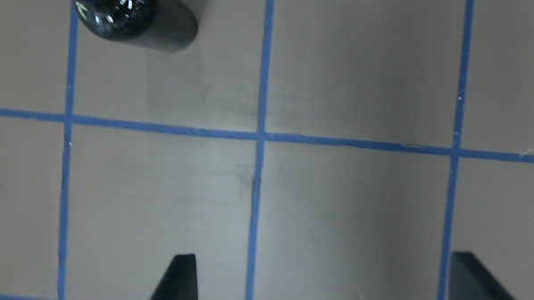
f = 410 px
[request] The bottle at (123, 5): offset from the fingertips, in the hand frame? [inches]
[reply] 5.7 inches to the left / 4.9 inches up / 7.2 inches forward.
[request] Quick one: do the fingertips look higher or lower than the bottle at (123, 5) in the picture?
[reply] Lower.
